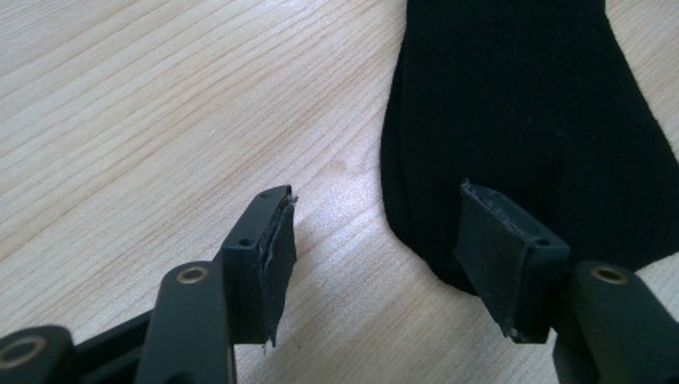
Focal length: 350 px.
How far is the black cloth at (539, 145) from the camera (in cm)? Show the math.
Physical size ≈ 9.1 cm
Opposite edges: (381, 145), (668, 145)
Apparent size = 668 − 381 = 287 px
Distance = focal length × physical size ÷ apparent size = 350 × 9.1 ÷ 287 = 11.1 cm
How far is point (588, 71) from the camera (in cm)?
12.9
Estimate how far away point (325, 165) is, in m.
0.126
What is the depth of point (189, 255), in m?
0.114
